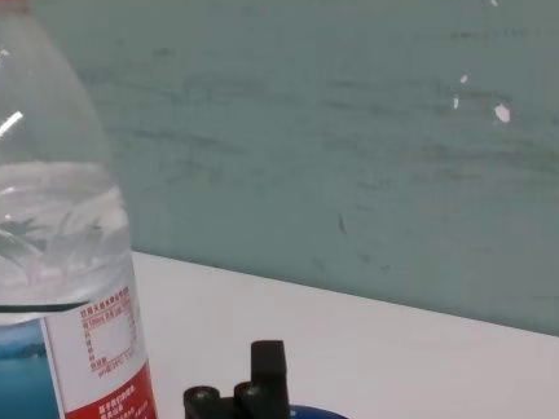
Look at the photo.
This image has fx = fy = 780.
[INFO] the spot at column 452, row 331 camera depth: 45.8 centimeters
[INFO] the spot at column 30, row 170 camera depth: 21.4 centimeters
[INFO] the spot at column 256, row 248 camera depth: 56.6 centimeters
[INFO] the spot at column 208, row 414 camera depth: 14.0 centimeters
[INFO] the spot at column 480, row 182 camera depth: 44.8 centimeters
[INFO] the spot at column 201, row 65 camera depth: 54.8 centimeters
